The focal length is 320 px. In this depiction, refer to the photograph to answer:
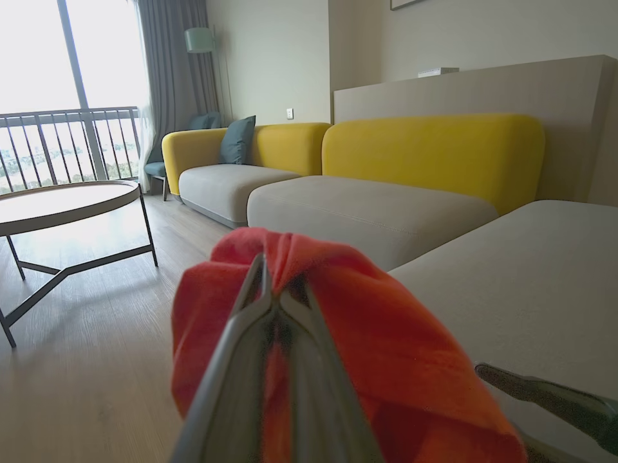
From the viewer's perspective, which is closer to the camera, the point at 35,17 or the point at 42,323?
the point at 42,323

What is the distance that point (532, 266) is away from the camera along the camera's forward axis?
2.227 ft

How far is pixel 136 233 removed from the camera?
2060mm

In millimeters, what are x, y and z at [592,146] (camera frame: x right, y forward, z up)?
(1161, 1322, 351)

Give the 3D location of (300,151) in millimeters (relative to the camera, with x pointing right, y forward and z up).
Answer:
(-60, 2118, 546)

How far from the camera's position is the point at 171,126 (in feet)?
10.594

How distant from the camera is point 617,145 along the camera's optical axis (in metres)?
1.400

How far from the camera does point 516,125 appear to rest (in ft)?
3.907

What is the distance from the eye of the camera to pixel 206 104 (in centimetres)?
339.2

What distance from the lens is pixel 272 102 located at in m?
2.754

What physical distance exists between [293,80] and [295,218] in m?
1.561

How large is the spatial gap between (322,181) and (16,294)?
1.579m

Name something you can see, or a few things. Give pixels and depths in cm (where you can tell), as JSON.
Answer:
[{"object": "round wooden coffee table", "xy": [30, 202]}, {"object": "dark balcony railing", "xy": [47, 145], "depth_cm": 276.0}, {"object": "teal cushion", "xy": [237, 140], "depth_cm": 254.3}]

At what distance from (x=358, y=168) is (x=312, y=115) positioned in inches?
34.55

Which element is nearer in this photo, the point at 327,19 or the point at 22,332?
the point at 22,332

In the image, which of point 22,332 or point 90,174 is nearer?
point 22,332

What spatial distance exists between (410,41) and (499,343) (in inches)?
81.39

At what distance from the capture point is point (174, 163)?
262.3 centimetres
